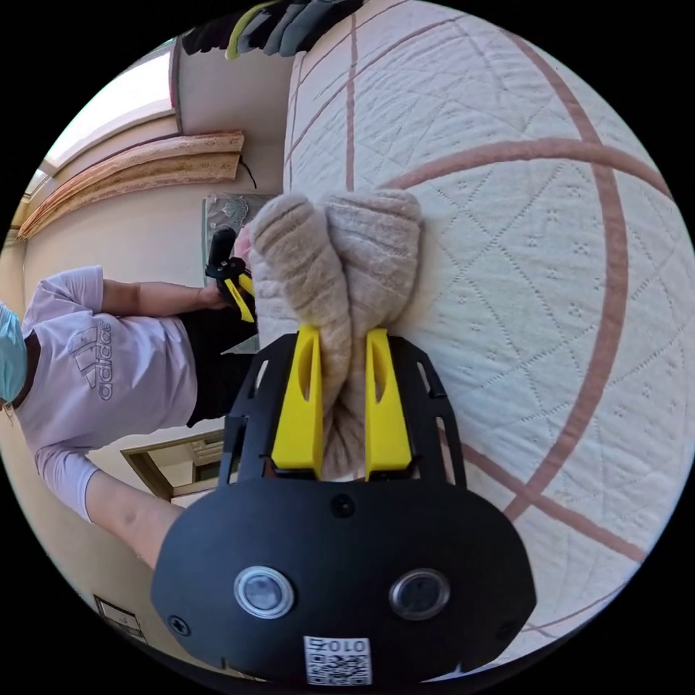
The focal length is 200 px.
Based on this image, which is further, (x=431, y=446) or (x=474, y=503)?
(x=431, y=446)

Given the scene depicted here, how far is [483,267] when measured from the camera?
7.0 cm

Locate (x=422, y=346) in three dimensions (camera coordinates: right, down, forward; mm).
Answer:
(42, -5, 110)

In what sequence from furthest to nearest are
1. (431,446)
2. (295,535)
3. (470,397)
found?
(470,397) → (431,446) → (295,535)

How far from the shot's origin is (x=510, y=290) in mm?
63

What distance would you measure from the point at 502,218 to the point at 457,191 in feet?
0.084

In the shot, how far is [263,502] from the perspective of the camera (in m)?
0.044

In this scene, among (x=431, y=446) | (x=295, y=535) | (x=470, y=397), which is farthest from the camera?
(x=470, y=397)

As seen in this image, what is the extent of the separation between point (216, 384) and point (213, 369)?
3.8 centimetres

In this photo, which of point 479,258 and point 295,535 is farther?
point 479,258

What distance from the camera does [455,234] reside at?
0.249 feet

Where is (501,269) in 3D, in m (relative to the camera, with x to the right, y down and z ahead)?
(0.062, -0.034, 0.064)

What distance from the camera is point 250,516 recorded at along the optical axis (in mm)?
40

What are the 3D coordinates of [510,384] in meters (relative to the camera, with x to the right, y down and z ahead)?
(0.070, 0.012, 0.070)

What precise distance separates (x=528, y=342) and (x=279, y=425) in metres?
0.101

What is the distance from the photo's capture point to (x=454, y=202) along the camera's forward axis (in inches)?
2.76

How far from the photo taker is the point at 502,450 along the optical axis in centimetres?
7.5

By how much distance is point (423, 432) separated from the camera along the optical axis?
6.8 cm

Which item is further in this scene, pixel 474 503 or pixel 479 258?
pixel 479 258

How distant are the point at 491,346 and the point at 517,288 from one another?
27mm

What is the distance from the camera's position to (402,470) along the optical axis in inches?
2.37

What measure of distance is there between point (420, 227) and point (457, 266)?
0.105 ft
